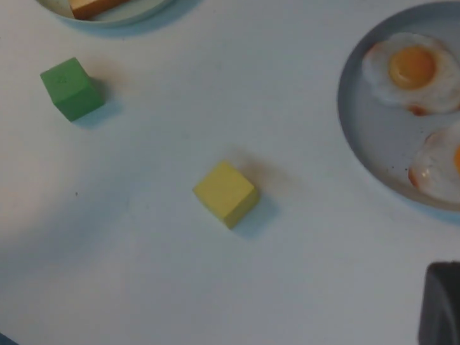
Operator: Work out how far the yellow cube located at (225,192) is from the camera's viewpoint. A rough figure will do.
Robot: 43 cm.
Operator: Give me the width of the green cube located at (76,96), please. A rough figure will do.
Robot: 4 cm.
Operator: The yellow cube located at (225,192) width? A rough figure will do.
Robot: 4 cm.
